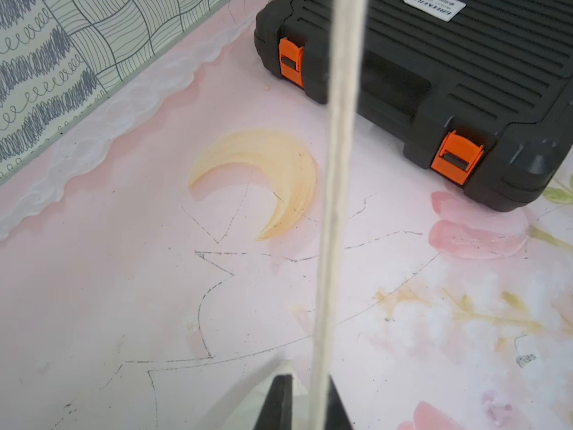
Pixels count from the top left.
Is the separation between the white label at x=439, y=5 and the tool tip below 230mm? nope
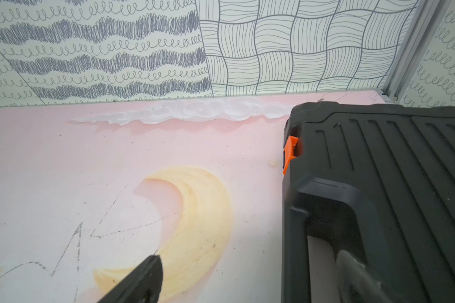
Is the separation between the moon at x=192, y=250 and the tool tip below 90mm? nope
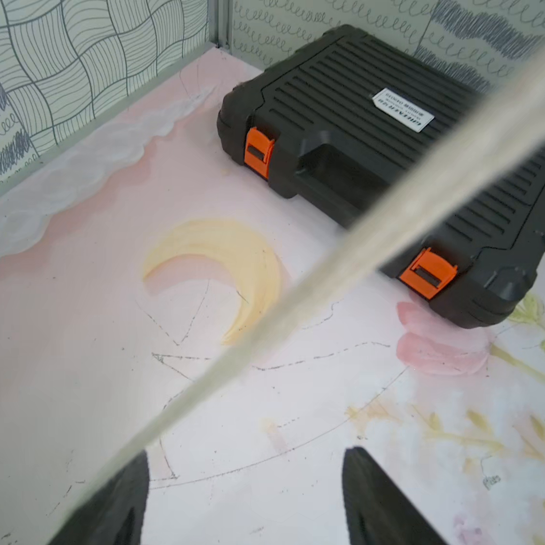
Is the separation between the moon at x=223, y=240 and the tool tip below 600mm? yep
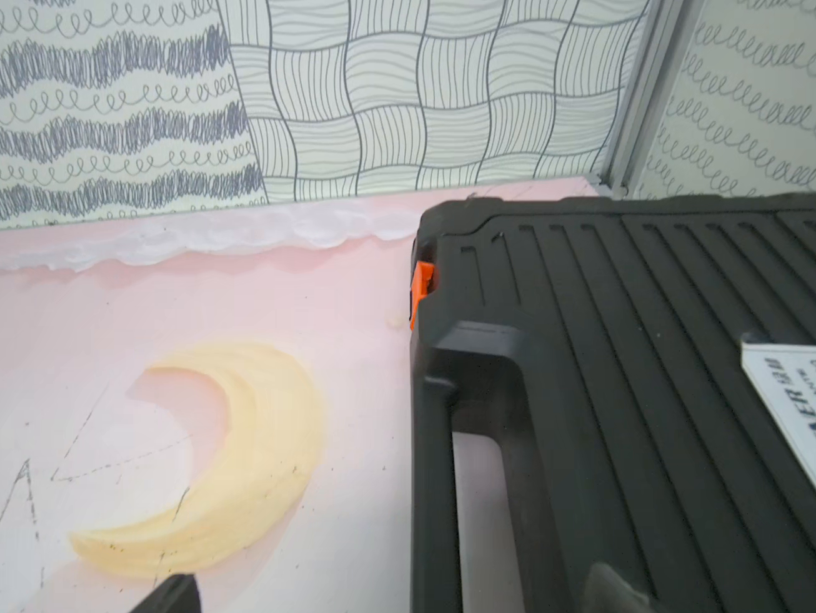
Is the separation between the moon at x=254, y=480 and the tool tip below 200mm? yep
